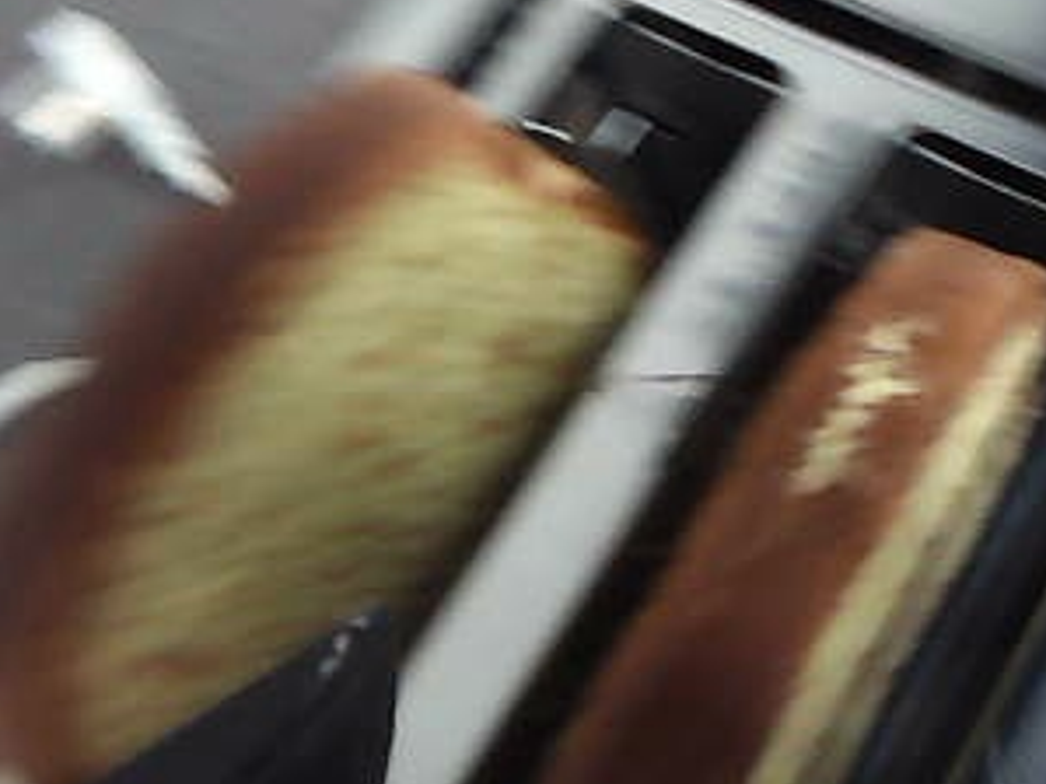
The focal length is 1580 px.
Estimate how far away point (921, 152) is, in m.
0.235
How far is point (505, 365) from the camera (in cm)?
23.6
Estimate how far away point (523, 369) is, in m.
0.239
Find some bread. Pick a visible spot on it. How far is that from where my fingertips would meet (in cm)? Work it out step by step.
Where the fingertips would meet: pixel (749, 658), depth ≈ 13.3 cm
Bread: pixel (288, 425), depth ≈ 20.6 cm
Forward = object depth - fingertip depth = 20.6 - 13.3 = 7.3 cm
Right of the fingertips ≈ -6.0 cm
Down from the fingertips ≈ -1.6 cm
Distance = √(forward² + right² + down²) = √(7.3² + (-6.0)² + (-1.6)²) = 9.6 cm
